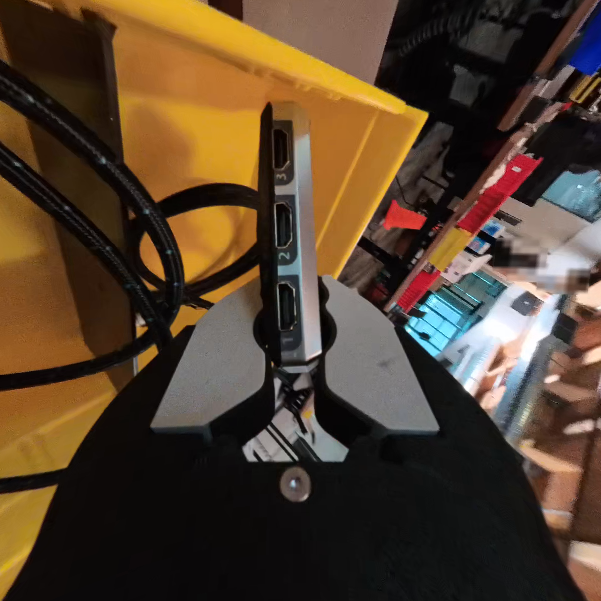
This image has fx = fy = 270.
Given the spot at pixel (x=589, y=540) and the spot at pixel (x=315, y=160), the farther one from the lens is the spot at pixel (x=589, y=540).
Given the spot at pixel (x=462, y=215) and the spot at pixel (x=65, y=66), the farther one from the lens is the spot at pixel (x=462, y=215).
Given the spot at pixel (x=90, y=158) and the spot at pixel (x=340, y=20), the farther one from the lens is the spot at pixel (x=340, y=20).
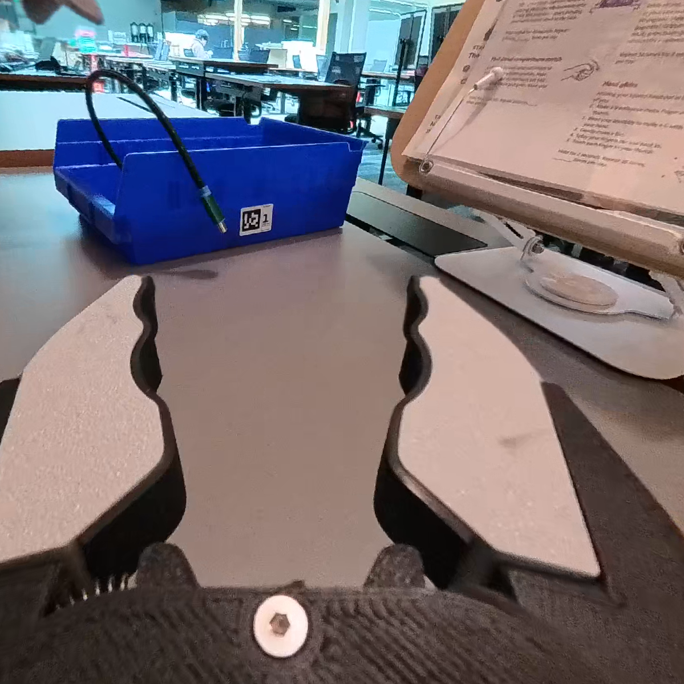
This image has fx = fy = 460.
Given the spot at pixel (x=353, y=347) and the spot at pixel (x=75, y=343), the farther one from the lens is the spot at pixel (x=353, y=347).
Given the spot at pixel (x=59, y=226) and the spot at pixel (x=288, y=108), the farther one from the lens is the spot at pixel (x=288, y=108).
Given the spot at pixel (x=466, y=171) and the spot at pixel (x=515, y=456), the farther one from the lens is the spot at pixel (x=466, y=171).
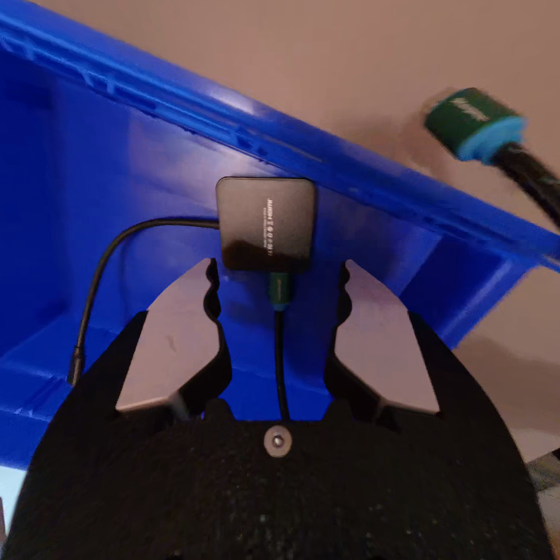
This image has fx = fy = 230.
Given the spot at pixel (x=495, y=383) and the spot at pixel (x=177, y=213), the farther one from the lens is the spot at pixel (x=495, y=383).
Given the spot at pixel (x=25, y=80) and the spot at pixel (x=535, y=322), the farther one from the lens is the spot at pixel (x=535, y=322).
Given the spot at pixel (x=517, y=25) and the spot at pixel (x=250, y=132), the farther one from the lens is the spot at pixel (x=517, y=25).
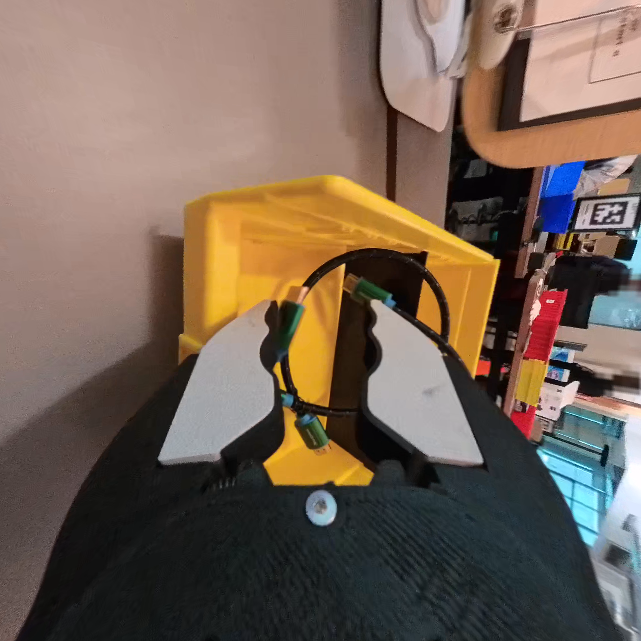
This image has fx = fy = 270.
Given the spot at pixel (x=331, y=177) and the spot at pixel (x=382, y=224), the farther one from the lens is the spot at pixel (x=382, y=224).
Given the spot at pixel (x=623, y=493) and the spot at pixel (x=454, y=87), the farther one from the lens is the spot at pixel (x=623, y=493).
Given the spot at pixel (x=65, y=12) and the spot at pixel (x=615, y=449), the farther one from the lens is the spot at pixel (x=615, y=449).
